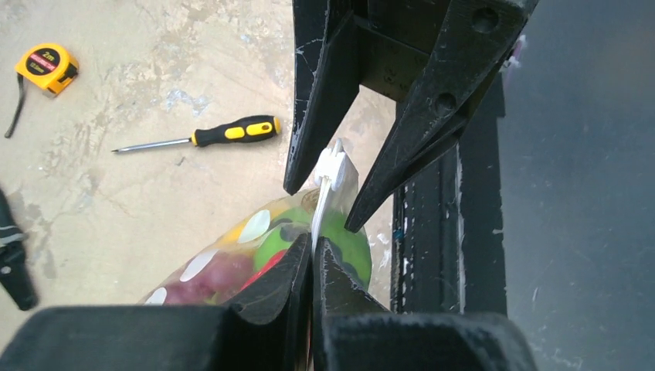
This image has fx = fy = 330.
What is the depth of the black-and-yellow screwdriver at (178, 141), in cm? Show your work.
Physical size ≈ 20.4 cm
Edge pixels: (114, 152), (280, 124)
Size in pixels = √((280 − 114)² + (152 − 124)²) = 168 px
Distance from the camera = focal length × physical size ÷ size in pixels = 330 × 20.4 ÷ 168 = 40.1 cm
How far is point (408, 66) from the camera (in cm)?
16.0
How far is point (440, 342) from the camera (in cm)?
3.1
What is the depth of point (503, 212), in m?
0.381
